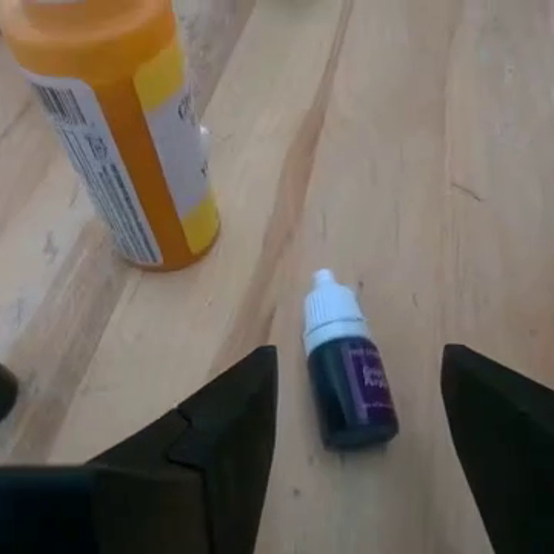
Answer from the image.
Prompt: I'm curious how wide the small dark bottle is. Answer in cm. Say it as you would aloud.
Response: two centimetres

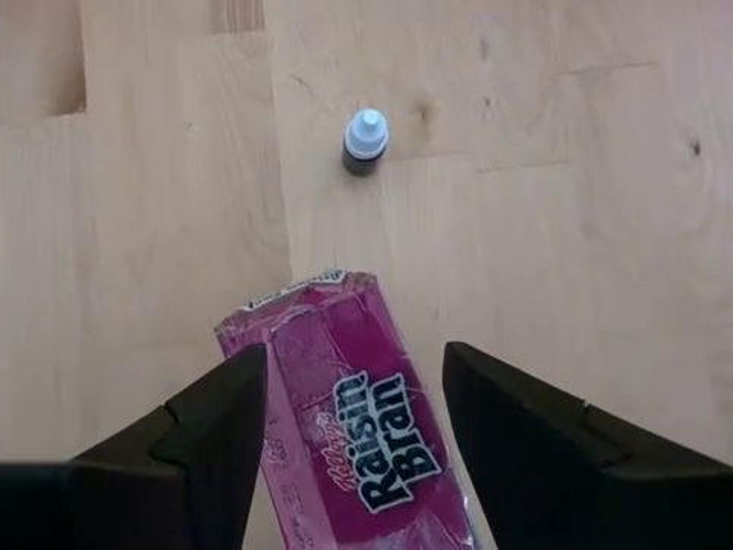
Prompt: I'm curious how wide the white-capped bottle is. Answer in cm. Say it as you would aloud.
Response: two centimetres

